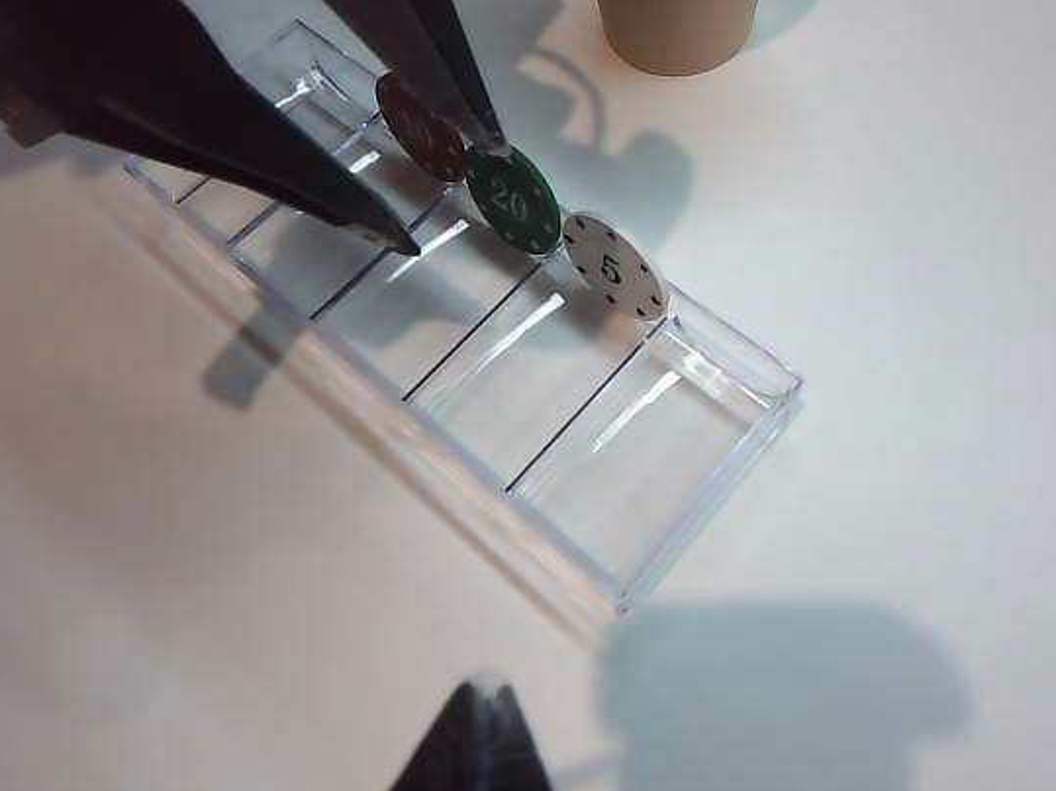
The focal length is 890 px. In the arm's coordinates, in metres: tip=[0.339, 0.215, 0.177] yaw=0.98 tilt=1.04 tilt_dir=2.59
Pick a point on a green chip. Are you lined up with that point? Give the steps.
Green chip: at (510, 190)
Spot straight below the gripper: (574, 763)
Offset right in the image ≈ -0.019 m
Offset up in the image ≈ 0.151 m
Image right, in the arm's axes = (cos(yaw), sin(yaw)) = (cos(0.98), sin(0.98)) = (0.557, 0.830)
Image up, in the arm's axes = (-sin(yaw), cos(yaw)) = (-0.830, 0.557)
Move = offset right · image right + offset up · image up = -0.019 · (0.557, 0.830) + 0.151 · (-0.830, 0.557) = (-0.136, 0.068) m
Goal = tip + move = (0.339, 0.215) + (-0.136, 0.068) = (0.203, 0.283) m
Distance to move = √((-0.136)² + 0.068²) = 0.152 m
Lined up (within 0.02 m)? 0.152 ≥ 0.02, so no
